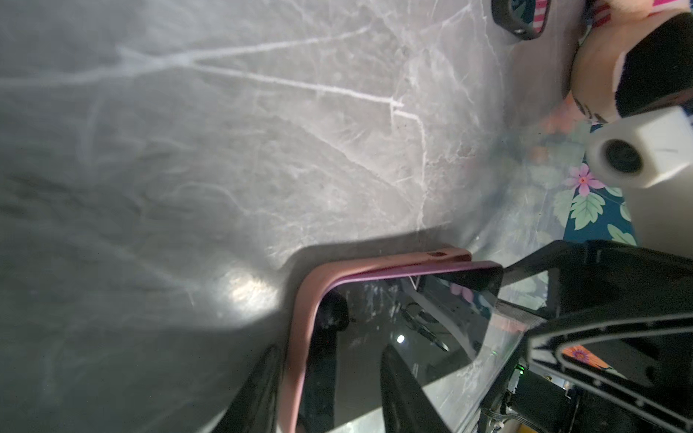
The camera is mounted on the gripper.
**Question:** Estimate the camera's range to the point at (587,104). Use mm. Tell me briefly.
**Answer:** Roughly 285 millimetres from the viewpoint.

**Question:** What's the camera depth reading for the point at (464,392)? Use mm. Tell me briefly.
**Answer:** Roughly 286 millimetres from the viewpoint.

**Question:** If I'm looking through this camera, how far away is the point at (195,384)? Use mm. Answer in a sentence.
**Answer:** The point at (195,384) sits about 76 millimetres away.

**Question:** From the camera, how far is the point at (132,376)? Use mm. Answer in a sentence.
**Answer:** The camera is 63 millimetres from the point at (132,376).

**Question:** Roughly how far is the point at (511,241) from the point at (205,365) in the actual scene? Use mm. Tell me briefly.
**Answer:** About 309 millimetres apart.

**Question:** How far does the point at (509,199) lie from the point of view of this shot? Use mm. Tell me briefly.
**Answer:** About 249 millimetres.

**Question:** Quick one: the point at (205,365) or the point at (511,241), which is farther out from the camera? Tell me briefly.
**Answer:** Looks like the point at (511,241).

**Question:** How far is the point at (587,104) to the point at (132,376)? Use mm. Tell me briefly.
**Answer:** Close to 420 millimetres.

